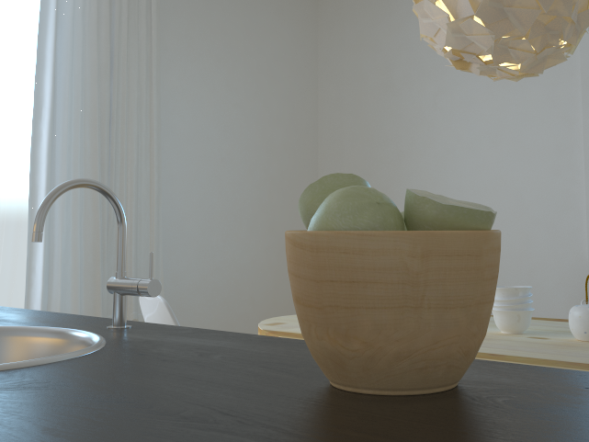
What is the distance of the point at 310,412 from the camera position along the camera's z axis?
66 cm

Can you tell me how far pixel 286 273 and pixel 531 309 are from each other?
2.56 meters

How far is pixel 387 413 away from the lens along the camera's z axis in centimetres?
65

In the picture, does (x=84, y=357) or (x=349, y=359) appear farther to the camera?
(x=84, y=357)

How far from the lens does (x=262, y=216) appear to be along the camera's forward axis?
510 centimetres

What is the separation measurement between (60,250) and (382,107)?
223 cm

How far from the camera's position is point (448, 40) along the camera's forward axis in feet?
8.45

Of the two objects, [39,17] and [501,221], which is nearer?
[39,17]

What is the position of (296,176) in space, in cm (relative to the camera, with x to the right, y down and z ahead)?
(1, -29, 534)

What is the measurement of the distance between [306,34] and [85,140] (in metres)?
1.95

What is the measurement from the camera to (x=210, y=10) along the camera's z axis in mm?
4771

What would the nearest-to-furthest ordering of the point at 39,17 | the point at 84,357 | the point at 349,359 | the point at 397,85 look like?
1. the point at 349,359
2. the point at 84,357
3. the point at 39,17
4. the point at 397,85

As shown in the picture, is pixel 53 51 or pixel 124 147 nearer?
pixel 53 51

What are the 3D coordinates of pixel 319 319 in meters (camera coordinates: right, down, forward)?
(0.02, 0.08, 0.72)

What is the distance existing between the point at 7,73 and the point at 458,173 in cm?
253

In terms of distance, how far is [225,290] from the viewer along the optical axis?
4869 millimetres

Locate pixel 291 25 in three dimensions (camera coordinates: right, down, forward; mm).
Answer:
(-21, -1296, 5305)

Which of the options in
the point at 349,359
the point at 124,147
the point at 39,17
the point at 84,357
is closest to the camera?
the point at 349,359

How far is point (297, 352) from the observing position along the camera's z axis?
97 centimetres

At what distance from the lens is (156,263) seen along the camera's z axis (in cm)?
438

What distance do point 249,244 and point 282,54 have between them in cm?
126

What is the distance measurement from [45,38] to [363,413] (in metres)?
3.66

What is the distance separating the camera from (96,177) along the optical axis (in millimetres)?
4063
